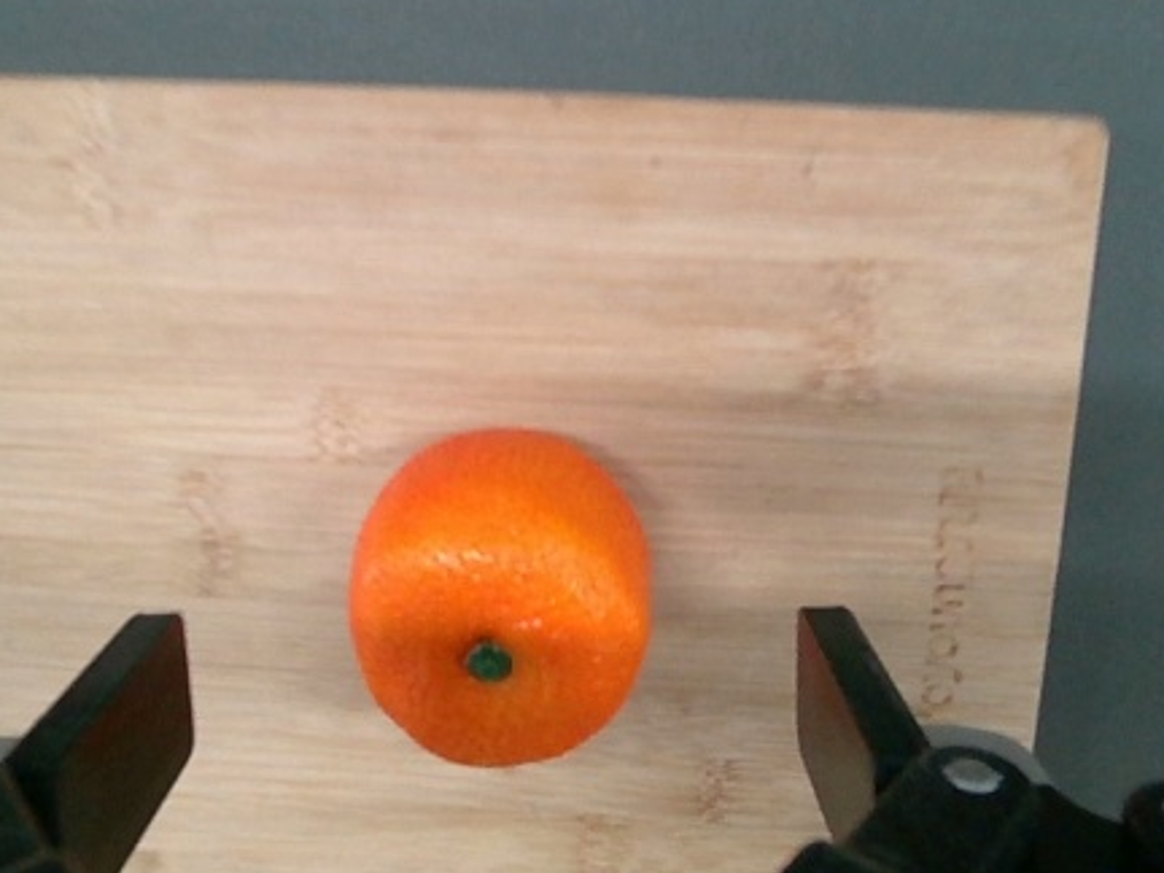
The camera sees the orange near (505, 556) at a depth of 207 millimeters.
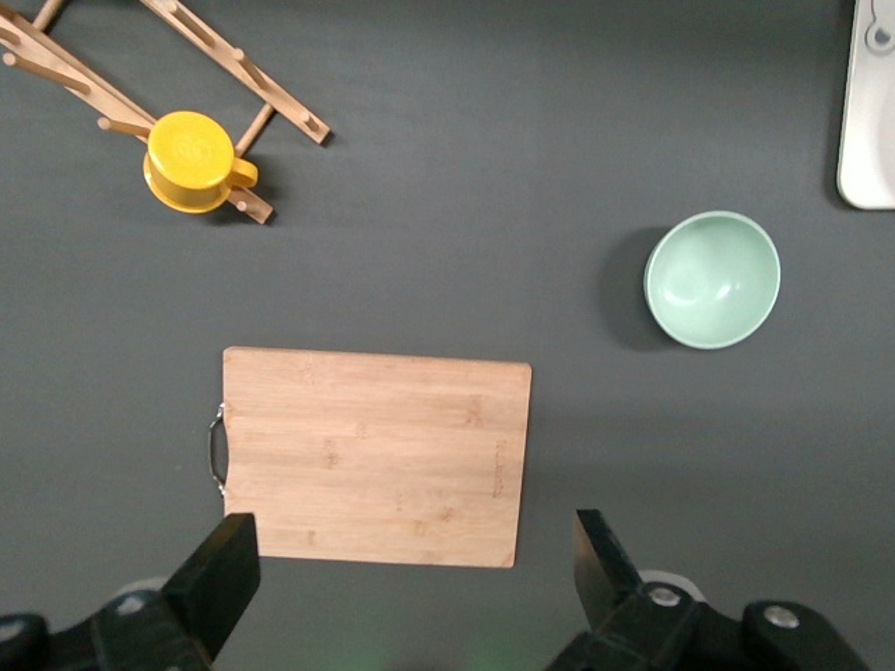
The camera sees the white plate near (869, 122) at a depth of 561 millimeters.
